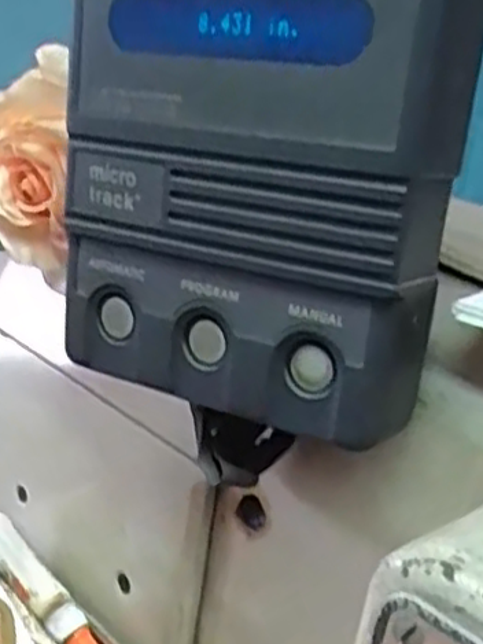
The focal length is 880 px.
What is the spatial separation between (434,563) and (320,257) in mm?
92

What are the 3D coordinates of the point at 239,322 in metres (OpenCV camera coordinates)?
(-0.001, 0.000, 0.274)

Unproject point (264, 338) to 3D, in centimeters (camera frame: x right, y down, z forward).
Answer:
(0.7, 0.5, 27.1)

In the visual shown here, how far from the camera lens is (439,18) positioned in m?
0.23

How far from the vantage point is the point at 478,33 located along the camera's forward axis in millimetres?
248

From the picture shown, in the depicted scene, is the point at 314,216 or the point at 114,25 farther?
the point at 114,25

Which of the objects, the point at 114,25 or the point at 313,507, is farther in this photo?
the point at 313,507

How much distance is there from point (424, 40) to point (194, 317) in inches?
4.13

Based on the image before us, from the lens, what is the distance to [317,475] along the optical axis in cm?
32.4

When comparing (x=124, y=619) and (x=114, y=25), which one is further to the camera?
(x=124, y=619)

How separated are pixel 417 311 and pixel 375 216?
0.106 ft

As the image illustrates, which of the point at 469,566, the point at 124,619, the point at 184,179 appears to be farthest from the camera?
the point at 124,619

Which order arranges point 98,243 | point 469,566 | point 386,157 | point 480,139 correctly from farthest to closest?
1. point 480,139
2. point 98,243
3. point 386,157
4. point 469,566

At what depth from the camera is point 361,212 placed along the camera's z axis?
243 mm

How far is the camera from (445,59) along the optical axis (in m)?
0.24

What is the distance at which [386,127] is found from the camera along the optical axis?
0.24 meters

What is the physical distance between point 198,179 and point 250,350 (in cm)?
5.4

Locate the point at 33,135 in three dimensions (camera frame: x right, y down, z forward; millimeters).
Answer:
(-82, -73, 353)

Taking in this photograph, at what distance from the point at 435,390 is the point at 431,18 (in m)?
0.11

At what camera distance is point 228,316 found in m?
0.28

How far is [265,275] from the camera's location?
0.26m

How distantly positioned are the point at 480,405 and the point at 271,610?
5.43 inches

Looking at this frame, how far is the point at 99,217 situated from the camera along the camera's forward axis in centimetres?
29.4
